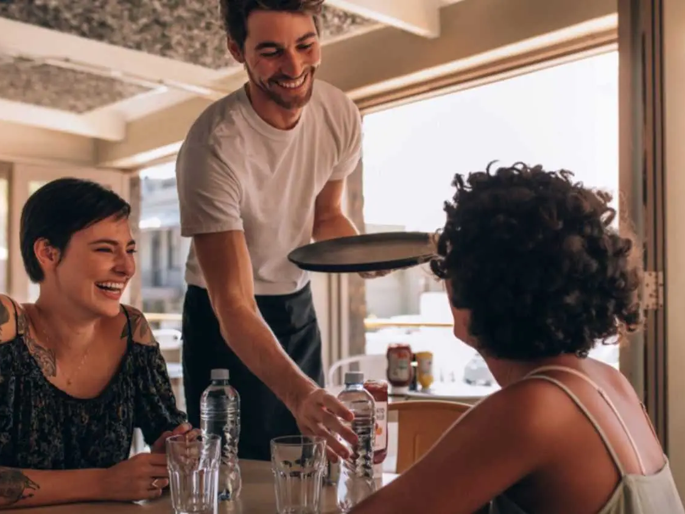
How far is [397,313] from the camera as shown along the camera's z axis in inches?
182

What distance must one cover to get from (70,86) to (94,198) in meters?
3.32

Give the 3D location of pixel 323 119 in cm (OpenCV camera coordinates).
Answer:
(-4, -32, 185)

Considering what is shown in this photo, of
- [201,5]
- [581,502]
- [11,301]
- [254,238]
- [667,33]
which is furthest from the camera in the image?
[201,5]

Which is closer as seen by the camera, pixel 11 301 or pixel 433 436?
pixel 11 301

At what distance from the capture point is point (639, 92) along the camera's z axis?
2088mm

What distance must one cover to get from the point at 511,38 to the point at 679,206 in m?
1.16

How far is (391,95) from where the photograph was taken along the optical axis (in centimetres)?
364

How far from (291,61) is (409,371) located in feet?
6.85

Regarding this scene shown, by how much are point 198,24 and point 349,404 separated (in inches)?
103

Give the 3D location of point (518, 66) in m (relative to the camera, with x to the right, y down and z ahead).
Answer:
(0.69, -0.75, 3.08)

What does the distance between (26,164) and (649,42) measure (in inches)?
186

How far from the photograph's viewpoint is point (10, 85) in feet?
15.2

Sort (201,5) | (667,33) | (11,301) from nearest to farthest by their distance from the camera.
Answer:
(11,301) → (667,33) → (201,5)

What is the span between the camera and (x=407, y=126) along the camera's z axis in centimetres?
393

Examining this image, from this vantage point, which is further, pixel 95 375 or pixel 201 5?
pixel 201 5

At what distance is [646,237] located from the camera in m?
2.06

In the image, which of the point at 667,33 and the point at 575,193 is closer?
the point at 575,193

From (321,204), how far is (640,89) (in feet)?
3.03

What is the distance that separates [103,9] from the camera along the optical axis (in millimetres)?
3347

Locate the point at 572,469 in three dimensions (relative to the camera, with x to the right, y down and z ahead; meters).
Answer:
(0.26, 0.24, 0.89)

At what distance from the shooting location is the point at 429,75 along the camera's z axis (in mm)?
3406

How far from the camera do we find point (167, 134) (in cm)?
518
